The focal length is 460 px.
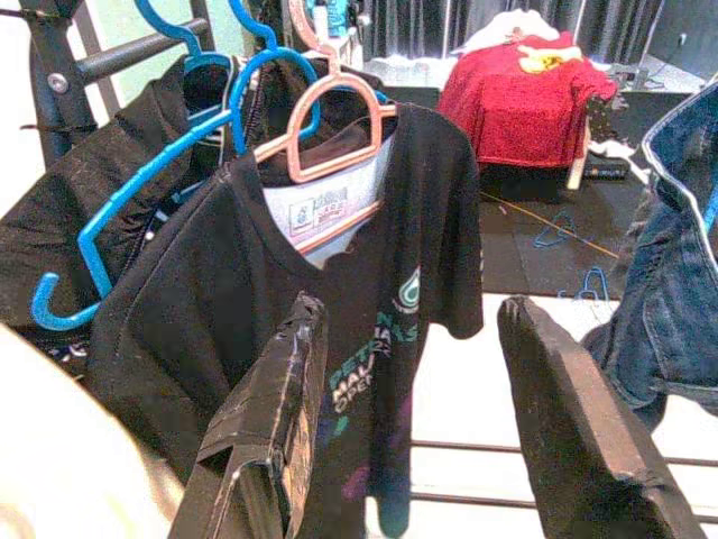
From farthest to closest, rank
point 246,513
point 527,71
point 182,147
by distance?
point 527,71
point 182,147
point 246,513

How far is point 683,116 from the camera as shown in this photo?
331 mm

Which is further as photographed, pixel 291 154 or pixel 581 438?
pixel 291 154

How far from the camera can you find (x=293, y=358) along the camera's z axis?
8.2cm

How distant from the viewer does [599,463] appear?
6.4 cm

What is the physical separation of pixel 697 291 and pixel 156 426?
0.375 metres

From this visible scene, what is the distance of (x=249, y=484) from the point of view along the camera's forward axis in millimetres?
63

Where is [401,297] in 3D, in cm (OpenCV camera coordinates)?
(4.0, 3.4, 48.7)

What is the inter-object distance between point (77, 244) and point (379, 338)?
0.338m

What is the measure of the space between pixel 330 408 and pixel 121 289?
11.96 inches

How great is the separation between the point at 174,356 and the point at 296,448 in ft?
0.689

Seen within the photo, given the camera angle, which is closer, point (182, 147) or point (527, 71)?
point (182, 147)

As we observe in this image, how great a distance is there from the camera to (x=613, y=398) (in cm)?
7.0

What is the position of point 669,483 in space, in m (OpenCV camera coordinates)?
(0.040, 0.029, 0.059)

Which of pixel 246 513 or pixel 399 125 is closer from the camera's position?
pixel 246 513

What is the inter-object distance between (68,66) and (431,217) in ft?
1.065

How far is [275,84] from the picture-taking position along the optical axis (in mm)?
318

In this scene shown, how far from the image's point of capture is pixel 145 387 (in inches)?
9.86

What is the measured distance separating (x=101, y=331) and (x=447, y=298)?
420 millimetres

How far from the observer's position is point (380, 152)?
38.0 cm

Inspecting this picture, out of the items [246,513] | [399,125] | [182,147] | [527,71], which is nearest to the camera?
[246,513]

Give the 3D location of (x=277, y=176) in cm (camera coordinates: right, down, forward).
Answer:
(-5.7, -5.8, 30.1)

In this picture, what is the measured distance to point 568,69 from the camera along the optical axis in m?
1.735
